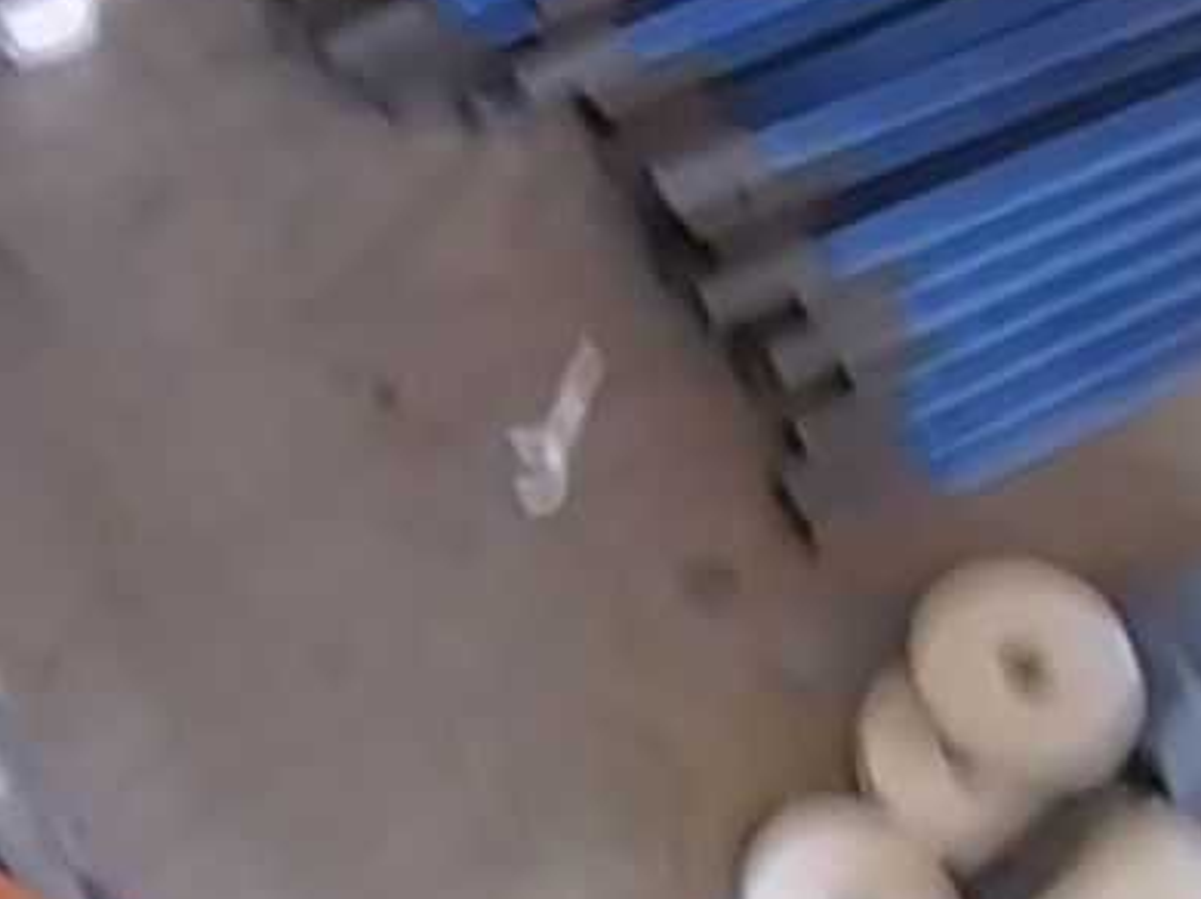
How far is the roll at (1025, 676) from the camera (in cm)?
61.5
